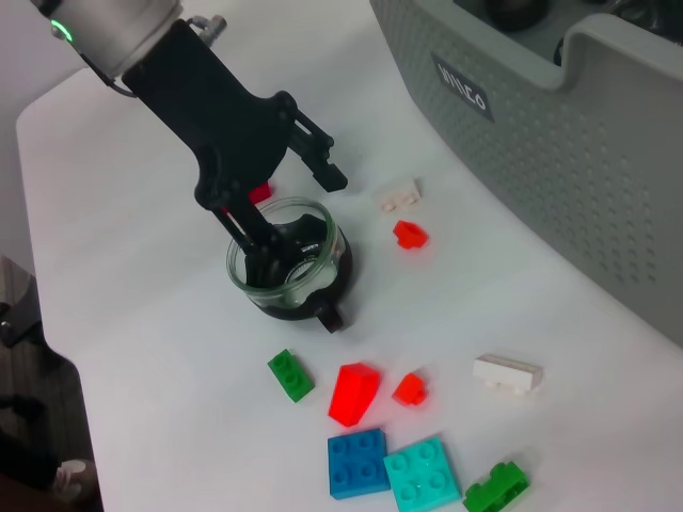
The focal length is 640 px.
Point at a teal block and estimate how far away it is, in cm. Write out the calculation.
Pixel: (418, 469)
Edge pixels: (392, 488), (450, 467)
Size in the image = sqrt((450 - 392)**2 + (488 - 467)**2) = 62 px
Physical size ~ 3.2 cm
Distance from the camera = focal length * physical size / size in the image = 640 * 3.2 / 62 = 33.0 cm
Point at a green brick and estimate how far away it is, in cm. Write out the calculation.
Pixel: (285, 367)
Edge pixels: (279, 383), (301, 367)
Size in the image = sqrt((301 - 279)**2 + (383 - 367)**2) = 27 px
Physical size ~ 1.6 cm
Distance from the camera = focal length * physical size / size in the image = 640 * 1.6 / 27 = 37.9 cm
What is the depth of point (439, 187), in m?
0.45
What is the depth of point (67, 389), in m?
1.62
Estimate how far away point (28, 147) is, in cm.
72.1
